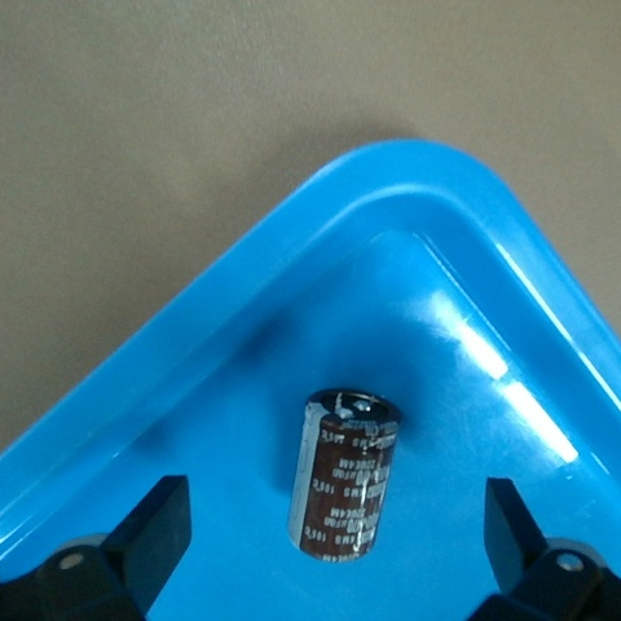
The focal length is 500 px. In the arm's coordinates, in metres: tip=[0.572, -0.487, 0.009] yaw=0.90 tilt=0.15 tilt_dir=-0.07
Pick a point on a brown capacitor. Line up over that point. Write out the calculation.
Brown capacitor: at (346, 480)
Where the gripper would land: (337, 505)
Gap right in the image ≈ 0.002 m
Gap up in the image ≈ 0.018 m
Image right, in the arm's axes = (cos(yaw), sin(yaw)) = (cos(0.90), sin(0.90)) = (0.622, 0.783)
Image up, in the arm's axes = (-sin(yaw), cos(yaw)) = (-0.783, 0.622)
Move = gap right × image right + gap up × image up = 0.002 × (0.622, 0.783) + 0.018 × (-0.783, 0.622) = (-0.013, 0.013) m
Target = tip + move = (0.572, -0.487) + (-0.013, 0.013) = (0.559, -0.474) m
Length of the move = √((-0.013)² + 0.013²) = 0.018 m
Lined up before the move (within 0.02 m)? 0.018 < 0.02, so yes
